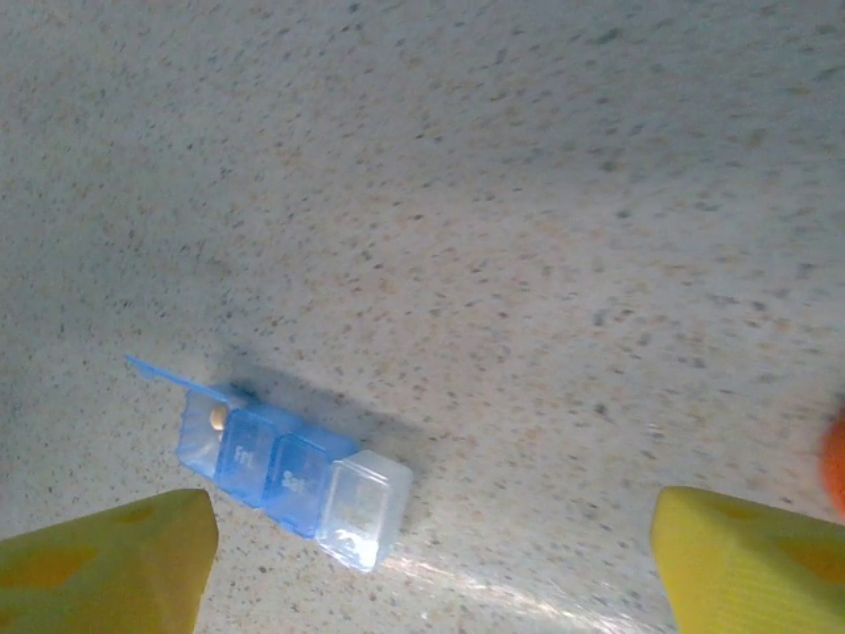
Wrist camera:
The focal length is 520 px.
Query: From the camera's view, which way, right or left, would the small tan pill located at (217,418) need to slide to meet the gripper?
Result: right
Query: Relative to the pill box located at (283,477), is the camera's pointing error a rightward one?
Result: yes
Query: Cropping away the half of the image without the small tan pill located at (217,418), which half would be kept, left or right?
Result: left
